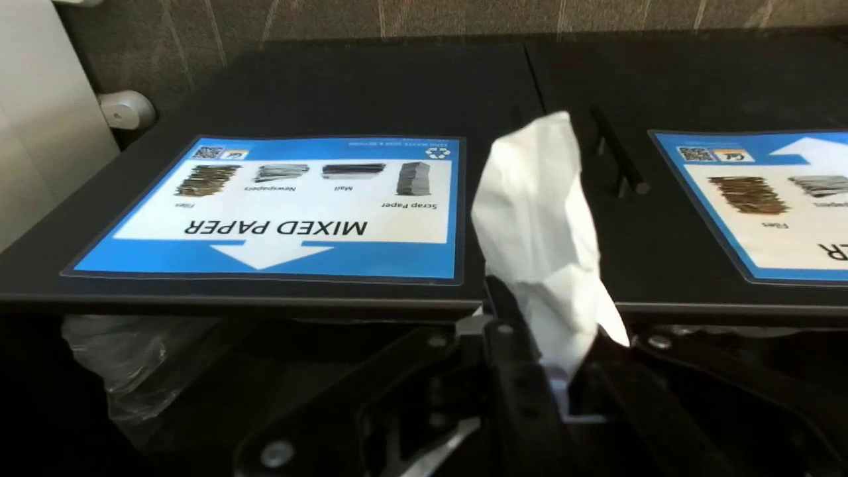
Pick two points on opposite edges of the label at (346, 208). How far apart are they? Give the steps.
True span ≈ 27.7 cm
Endpoints: (135, 205), (463, 210)
Apparent span = √((463 - 135)² + (210 - 205)²) = 328 px
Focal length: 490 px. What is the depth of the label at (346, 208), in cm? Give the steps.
Distance from the camera = focal length · true span / apparent span = 490 · 27.7 / 328 = 41.4 cm
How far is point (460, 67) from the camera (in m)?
0.681
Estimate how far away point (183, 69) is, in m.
0.919
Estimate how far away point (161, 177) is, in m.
0.448
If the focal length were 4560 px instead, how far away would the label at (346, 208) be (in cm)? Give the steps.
Distance from the camera = focal length · true span / apparent span = 4560 · 27.7 / 328 = 385.1 cm
